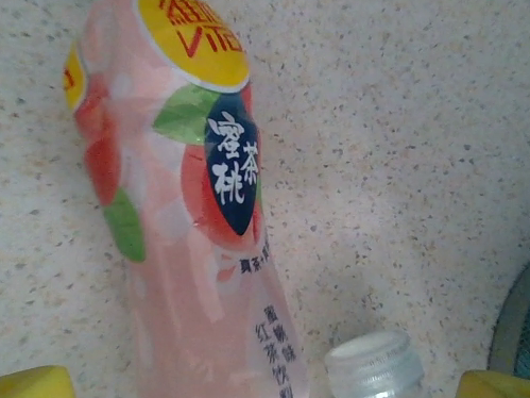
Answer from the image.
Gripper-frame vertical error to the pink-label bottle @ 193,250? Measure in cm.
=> 0.7 up
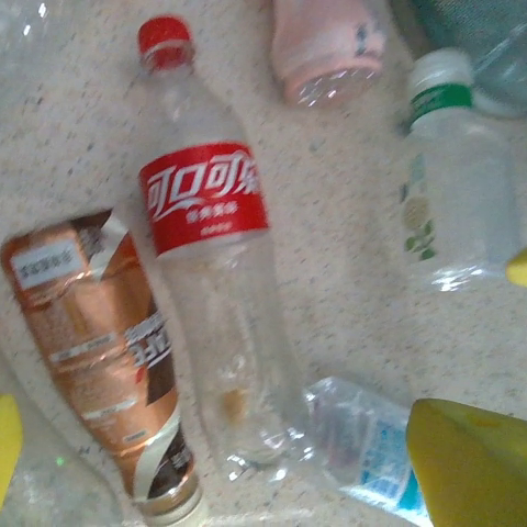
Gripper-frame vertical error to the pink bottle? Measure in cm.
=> 7.4 up
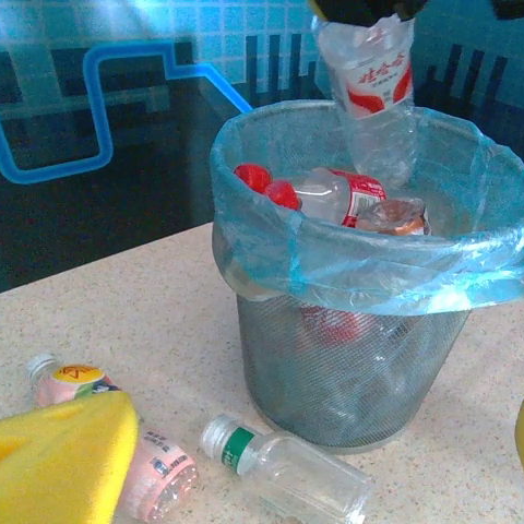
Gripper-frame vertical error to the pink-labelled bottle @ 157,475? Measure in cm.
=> 24.0 down
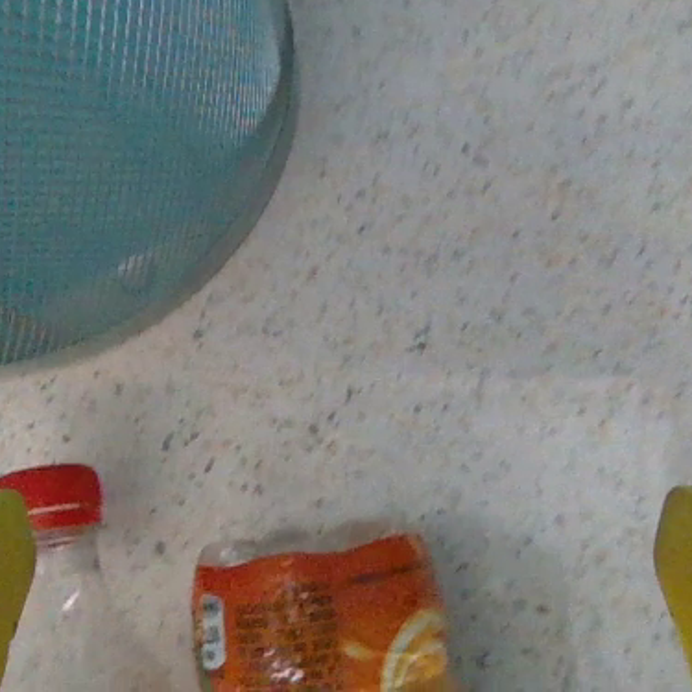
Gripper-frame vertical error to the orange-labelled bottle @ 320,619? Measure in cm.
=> 6.4 down
